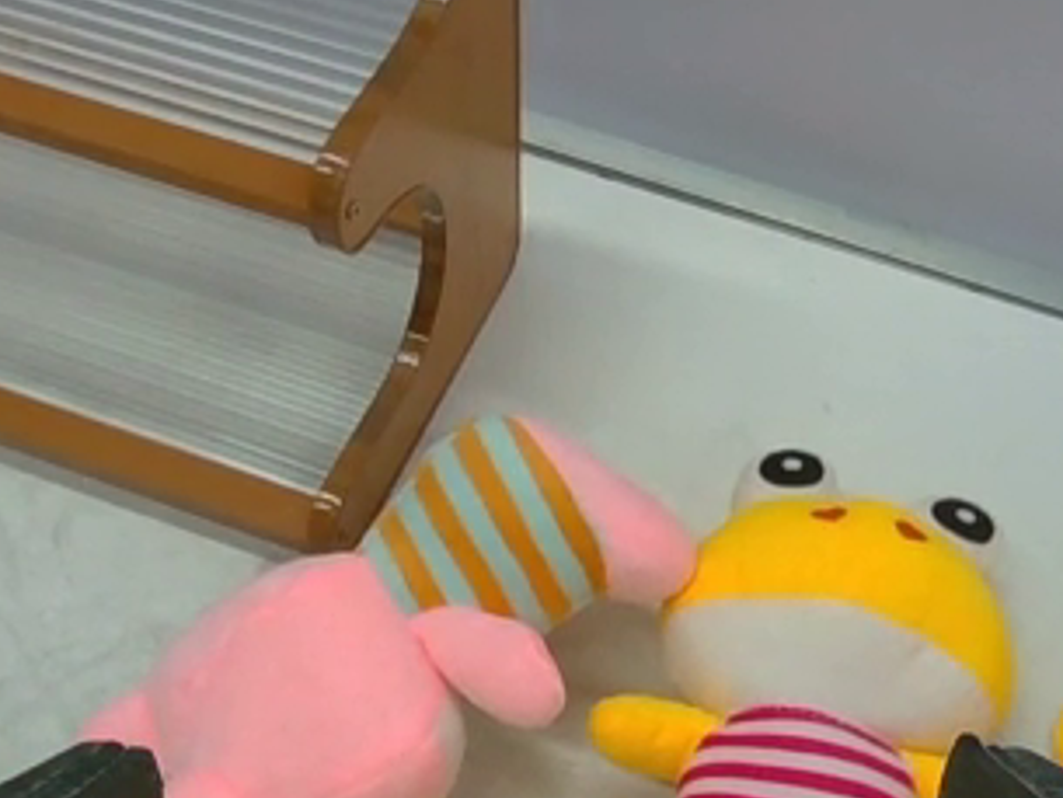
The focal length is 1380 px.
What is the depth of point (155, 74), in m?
0.464
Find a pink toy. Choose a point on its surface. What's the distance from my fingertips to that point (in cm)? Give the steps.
Where the fingertips would meet: pixel (523, 754), depth ≈ 14.9 cm
Pink toy: pixel (297, 716), depth ≈ 41.9 cm
Ahead = object depth - fingertip depth = 41.9 - 14.9 = 27.0 cm
Right of the fingertips ≈ -7.4 cm
Down from the fingertips ≈ 2.2 cm
Straight-line distance = √(ahead² + right² + down²) = √(27.0² + (-7.4)² + 2.2²) = 28.1 cm
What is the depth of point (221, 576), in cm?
54.4
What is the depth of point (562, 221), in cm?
64.4
